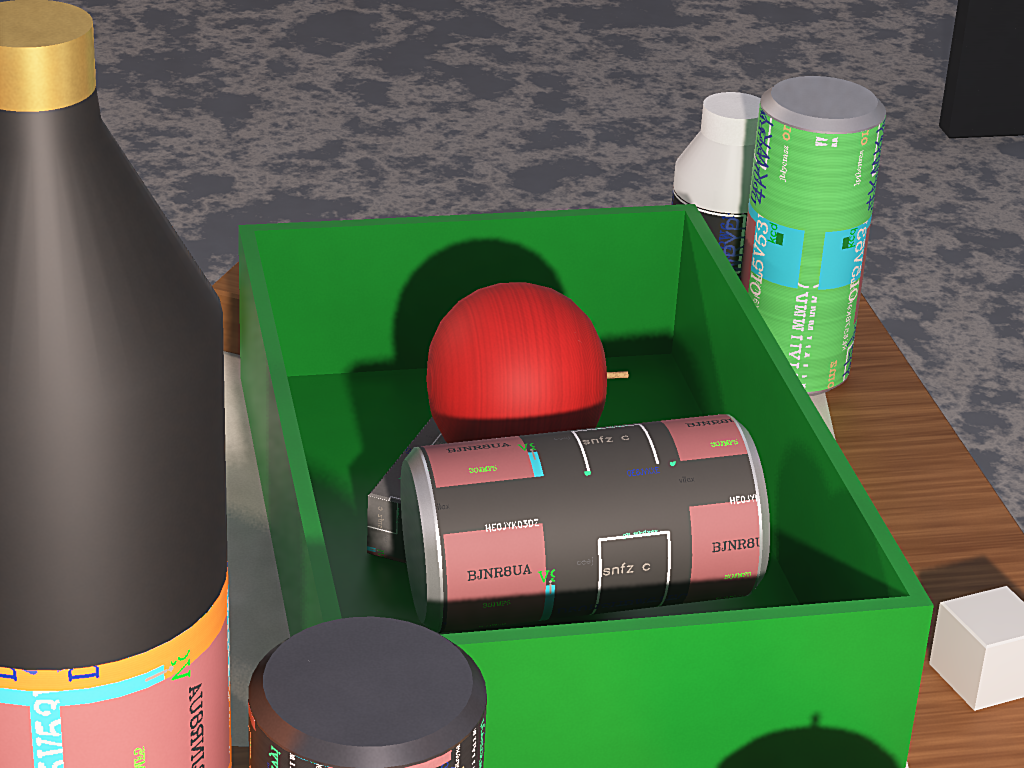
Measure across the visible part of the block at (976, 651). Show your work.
Actual size ≈ 4.2 cm
Edges: (976, 593), (976, 709)
Size in the image = 709 − 593 = 116 px
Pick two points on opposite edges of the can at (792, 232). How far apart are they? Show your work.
Actual size ≈ 5.2 cm
Edges: (746, 226), (867, 243)
Size in the image = √((867 − 746)² + (243 − 226)²) = 122 px
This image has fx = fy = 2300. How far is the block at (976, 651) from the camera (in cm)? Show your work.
Distance from the camera = focal length × actual size / size in the image = 2300 × 4.2 / 116 = 83.3 cm
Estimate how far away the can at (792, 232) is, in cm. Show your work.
Distance from the camera = focal length × actual size / size in the image = 2300 × 5.2 / 122 = 98.0 cm
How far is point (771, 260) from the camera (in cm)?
98.8
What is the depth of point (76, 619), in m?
0.574
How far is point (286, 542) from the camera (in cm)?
84.5
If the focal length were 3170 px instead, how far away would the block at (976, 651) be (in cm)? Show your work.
Distance from the camera = focal length × actual size / size in the image = 3170 × 4.2 / 116 = 114.8 cm
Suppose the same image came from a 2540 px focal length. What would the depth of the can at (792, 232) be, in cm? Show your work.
Distance from the camera = focal length × actual size / size in the image = 2540 × 5.2 / 122 = 108.3 cm
